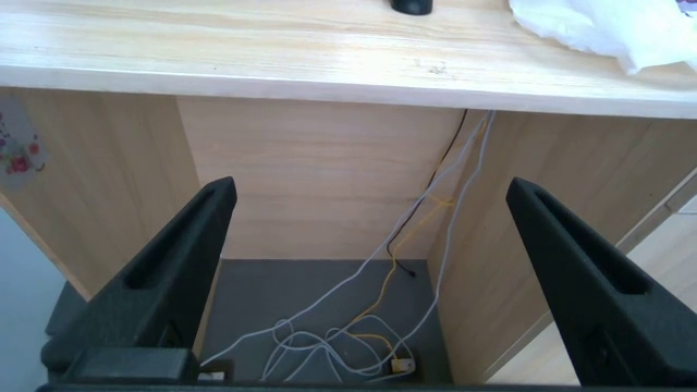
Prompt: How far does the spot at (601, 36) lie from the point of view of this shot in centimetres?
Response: Roughly 35.6 cm.

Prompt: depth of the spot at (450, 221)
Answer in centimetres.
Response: Roughly 109.7 cm.

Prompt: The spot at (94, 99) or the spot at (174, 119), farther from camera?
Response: The spot at (174, 119).

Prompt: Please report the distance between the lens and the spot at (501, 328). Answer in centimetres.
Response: Roughly 82.3 cm.

